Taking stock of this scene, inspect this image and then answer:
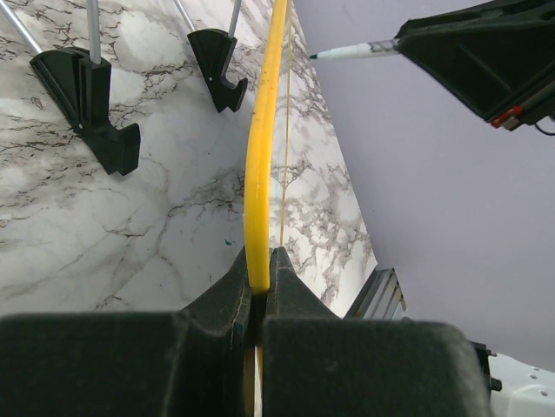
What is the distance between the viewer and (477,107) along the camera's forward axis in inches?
9.29

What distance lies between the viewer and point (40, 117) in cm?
18.5

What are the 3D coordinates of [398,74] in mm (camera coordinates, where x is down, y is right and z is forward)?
(-231, 210, 586)

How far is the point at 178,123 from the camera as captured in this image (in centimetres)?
27.5

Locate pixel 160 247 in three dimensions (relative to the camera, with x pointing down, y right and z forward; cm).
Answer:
(2.6, -7.9, 23.0)

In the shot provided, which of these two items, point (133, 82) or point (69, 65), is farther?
point (133, 82)

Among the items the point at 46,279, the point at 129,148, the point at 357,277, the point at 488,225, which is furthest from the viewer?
the point at 488,225

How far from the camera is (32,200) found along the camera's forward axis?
17.1cm

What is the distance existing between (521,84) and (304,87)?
354mm

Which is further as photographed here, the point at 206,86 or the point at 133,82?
the point at 206,86

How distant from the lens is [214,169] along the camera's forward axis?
11.78 inches

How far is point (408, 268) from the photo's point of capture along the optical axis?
660mm

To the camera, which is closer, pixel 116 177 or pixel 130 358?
pixel 130 358

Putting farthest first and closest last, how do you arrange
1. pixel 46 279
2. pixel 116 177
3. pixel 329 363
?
1. pixel 116 177
2. pixel 46 279
3. pixel 329 363

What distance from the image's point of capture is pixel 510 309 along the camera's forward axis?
1.965 ft

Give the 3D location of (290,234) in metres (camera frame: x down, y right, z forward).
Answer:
(0.029, 0.014, 0.384)

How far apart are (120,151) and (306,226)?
0.873ft

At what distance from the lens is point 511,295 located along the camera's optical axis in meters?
0.593

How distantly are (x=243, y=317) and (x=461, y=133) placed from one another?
1.977 feet

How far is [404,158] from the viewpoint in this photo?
0.614 m

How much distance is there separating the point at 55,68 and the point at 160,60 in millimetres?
109

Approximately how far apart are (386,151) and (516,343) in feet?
1.385

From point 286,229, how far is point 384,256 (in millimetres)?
364
